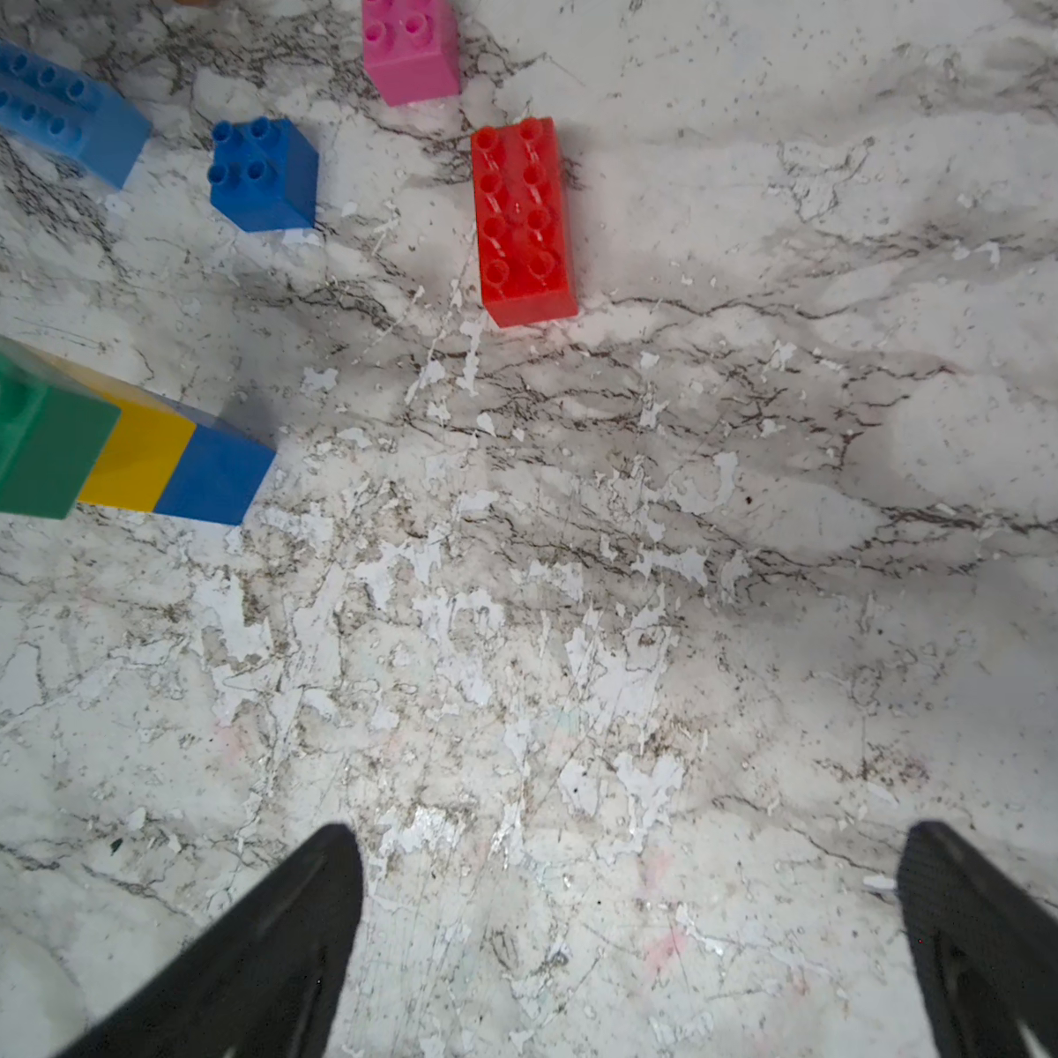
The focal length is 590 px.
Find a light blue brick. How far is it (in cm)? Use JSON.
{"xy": [67, 112], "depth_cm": 24.3}
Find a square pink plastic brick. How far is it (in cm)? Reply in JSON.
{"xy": [431, 63], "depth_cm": 22.9}
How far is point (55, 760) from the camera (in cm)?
23.5
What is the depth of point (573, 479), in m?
0.220
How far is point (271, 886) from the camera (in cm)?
8.0
